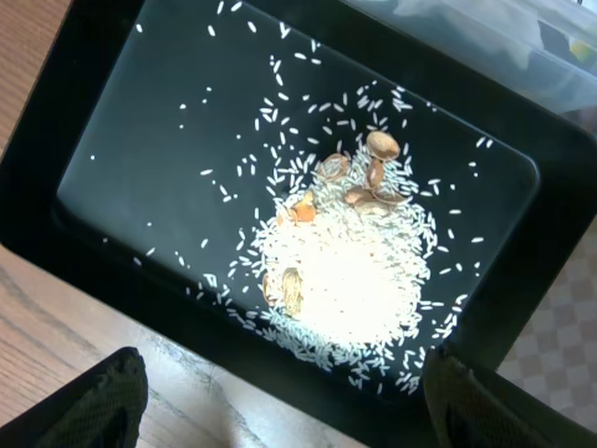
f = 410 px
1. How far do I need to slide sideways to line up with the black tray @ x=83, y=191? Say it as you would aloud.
Left: twelve centimetres.
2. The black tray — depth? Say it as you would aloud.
Twenty-four centimetres.
